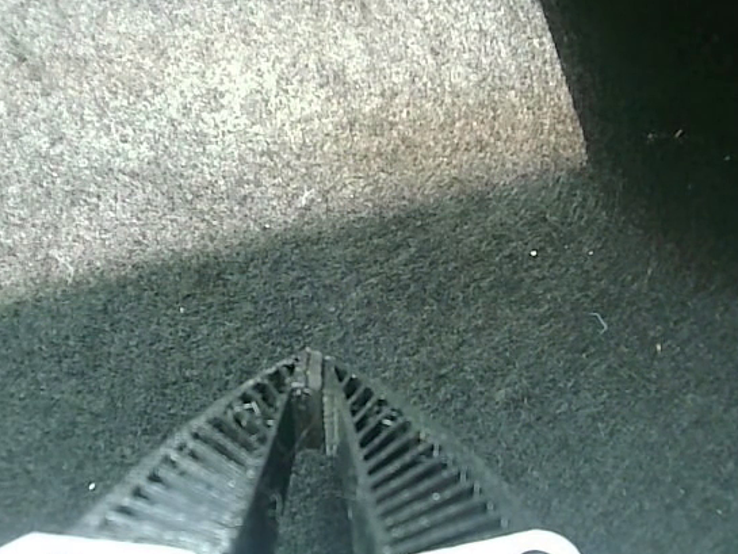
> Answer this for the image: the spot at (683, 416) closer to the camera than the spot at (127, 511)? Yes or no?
No
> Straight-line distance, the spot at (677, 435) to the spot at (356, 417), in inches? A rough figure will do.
3 inches
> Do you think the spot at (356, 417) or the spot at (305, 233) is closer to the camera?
The spot at (356, 417)
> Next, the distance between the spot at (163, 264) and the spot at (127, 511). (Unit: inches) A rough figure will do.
3 inches
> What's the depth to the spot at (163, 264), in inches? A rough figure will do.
6 inches
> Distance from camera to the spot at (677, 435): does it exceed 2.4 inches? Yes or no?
Yes
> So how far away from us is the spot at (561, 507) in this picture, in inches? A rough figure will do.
5 inches
